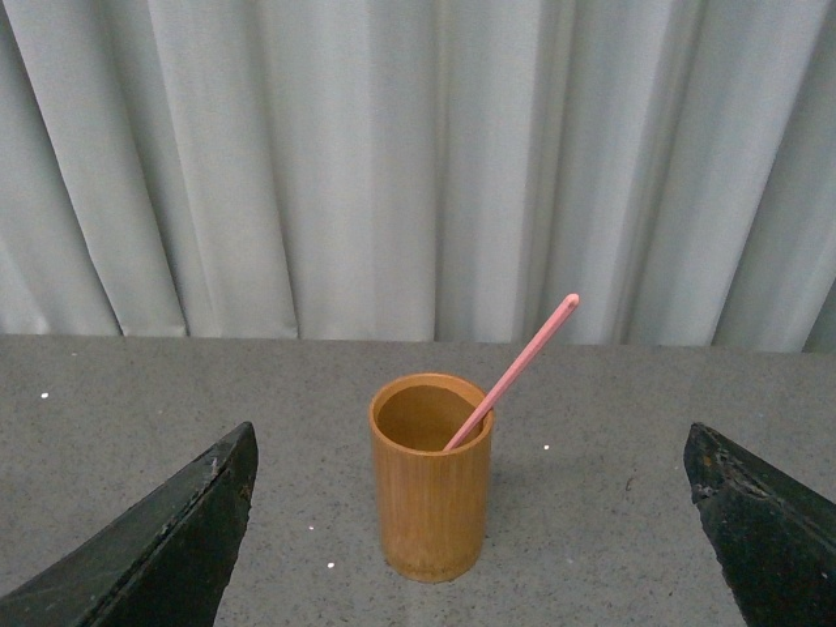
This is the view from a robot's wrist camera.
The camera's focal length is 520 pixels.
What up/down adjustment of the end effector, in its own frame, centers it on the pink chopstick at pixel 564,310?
7.5 centimetres down.

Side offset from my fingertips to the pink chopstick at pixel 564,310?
7.6 centimetres to the right.

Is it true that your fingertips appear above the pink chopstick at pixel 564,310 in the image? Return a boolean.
False.

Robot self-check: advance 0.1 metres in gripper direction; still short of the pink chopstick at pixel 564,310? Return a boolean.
True

